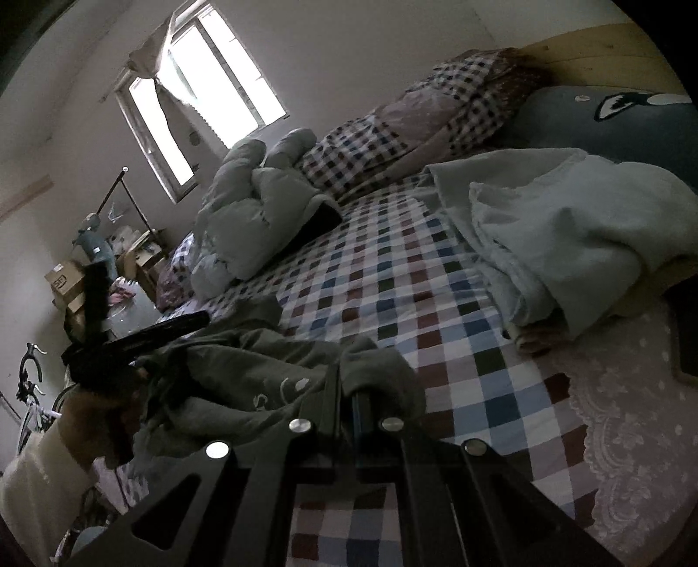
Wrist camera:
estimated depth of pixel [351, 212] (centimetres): 71.1
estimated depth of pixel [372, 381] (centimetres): 10.3
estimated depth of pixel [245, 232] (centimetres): 60.5
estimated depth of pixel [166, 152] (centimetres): 127.4
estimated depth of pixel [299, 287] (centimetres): 49.6
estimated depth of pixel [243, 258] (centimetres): 64.3
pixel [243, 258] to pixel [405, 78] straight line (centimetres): 111.4
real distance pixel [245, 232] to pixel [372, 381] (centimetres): 59.6
